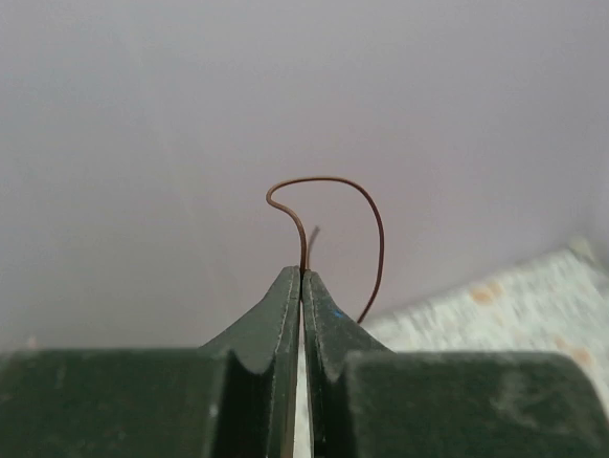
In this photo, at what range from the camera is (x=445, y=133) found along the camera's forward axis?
67.4cm

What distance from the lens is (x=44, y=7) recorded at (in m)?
0.43

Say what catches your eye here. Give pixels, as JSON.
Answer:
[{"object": "thin brown wire", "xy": [325, 178]}]

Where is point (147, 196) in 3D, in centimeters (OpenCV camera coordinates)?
(-21.6, -4.4, 56.2)

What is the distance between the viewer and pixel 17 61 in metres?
0.45

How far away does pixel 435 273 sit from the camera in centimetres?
82.4

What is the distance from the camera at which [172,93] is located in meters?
0.51

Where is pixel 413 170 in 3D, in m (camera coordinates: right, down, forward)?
(0.184, -0.098, 0.688)

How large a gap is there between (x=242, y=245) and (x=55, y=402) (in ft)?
2.04

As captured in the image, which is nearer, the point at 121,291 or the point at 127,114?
the point at 127,114

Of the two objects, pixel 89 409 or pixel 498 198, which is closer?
pixel 89 409

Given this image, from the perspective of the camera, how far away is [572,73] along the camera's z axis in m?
0.70

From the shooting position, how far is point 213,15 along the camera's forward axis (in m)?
0.49

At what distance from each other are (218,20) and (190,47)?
4.6 cm

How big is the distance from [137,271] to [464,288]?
0.64 meters

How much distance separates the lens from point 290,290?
117 mm

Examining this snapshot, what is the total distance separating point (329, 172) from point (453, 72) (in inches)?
9.65

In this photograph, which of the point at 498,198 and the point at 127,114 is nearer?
the point at 127,114
